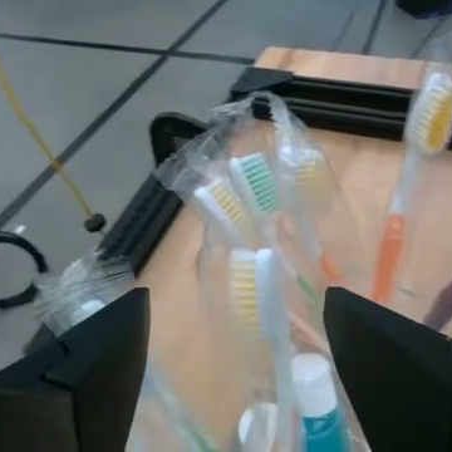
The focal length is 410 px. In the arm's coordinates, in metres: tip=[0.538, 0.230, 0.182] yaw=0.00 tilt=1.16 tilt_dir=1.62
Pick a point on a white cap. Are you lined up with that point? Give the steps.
White cap: pixel (313, 383)
Where the gripper would land if it went straight down: (246, 418)
Offset right in the image ≈ 0.030 m
Offset up in the image ≈ 0.015 m
Image right, in the arm's axes = (cos(yaw), sin(yaw)) = (cos(0.00), sin(0.00)) = (1.000, 0.000)
Image up, in the arm's axes = (-sin(yaw), cos(yaw)) = (0.000, 1.000)
Move = offset right × image right + offset up × image up = 0.030 × (1.000, 0.000) + 0.015 × (0.000, 1.000) = (0.030, 0.015) m
New position = tip + move = (0.538, 0.230) + (0.030, 0.015) = (0.568, 0.245) m
Distance to move = √(0.030² + 0.015²) = 0.034 m
Lined up (within 0.02 m)? 0.034 ≥ 0.02, so no
